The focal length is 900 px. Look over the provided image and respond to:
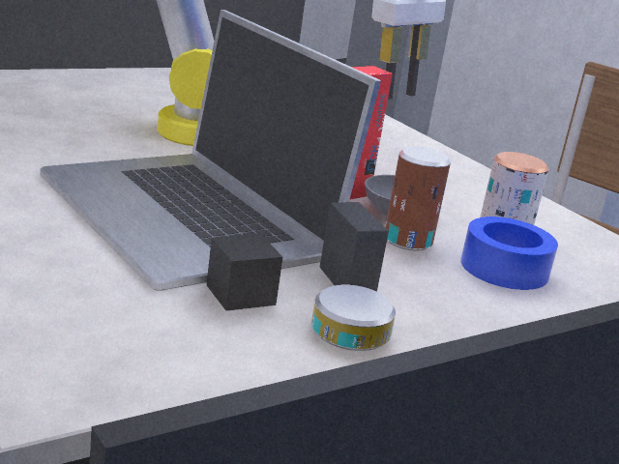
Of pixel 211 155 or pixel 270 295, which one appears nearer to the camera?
pixel 270 295

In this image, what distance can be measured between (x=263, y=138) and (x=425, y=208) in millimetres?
236

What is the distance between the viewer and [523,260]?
1.088 m

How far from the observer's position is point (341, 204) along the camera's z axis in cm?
104.6

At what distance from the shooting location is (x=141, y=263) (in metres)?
1.000

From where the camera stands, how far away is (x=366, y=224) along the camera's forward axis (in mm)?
1001

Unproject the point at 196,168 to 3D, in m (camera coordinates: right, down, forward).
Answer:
(-0.161, -0.091, 1.292)

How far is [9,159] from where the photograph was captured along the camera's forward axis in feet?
4.120

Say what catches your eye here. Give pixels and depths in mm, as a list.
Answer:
- can [417,197]: 1133 mm
- block [244,272]: 943 mm

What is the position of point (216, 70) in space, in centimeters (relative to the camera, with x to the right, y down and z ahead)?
(-13.3, -23.1, 129.2)

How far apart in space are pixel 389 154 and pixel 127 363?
0.789m

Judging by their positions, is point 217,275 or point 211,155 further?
point 211,155

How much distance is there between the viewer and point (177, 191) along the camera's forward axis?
1202 millimetres

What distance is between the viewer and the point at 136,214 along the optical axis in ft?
3.674

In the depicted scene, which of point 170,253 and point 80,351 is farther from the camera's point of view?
point 170,253

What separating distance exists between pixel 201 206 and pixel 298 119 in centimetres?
16.8

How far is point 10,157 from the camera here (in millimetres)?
1266

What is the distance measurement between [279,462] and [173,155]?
881 millimetres
